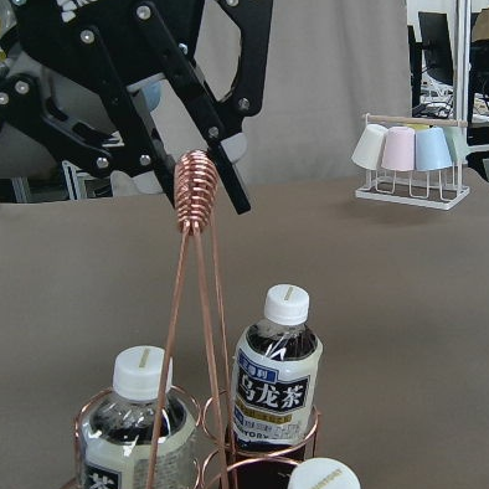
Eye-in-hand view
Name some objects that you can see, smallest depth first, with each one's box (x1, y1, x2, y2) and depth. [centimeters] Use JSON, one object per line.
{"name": "pastel cup", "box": [416, 128, 453, 171], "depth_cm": 117.1}
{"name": "pastel cup", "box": [381, 125, 416, 171], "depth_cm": 119.4}
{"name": "pastel cup", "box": [442, 127, 470, 164], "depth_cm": 122.9}
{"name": "pastel cup", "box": [351, 123, 387, 170], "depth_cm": 124.2}
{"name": "white cup rack", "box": [355, 114, 470, 210], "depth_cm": 129.6}

